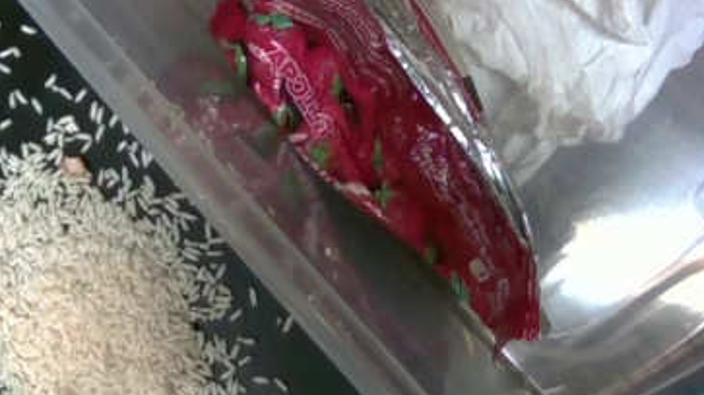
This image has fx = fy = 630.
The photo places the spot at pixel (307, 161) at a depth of 19.3 cm.
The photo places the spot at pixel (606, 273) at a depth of 20.9 cm.
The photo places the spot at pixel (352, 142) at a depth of 18.0 cm.
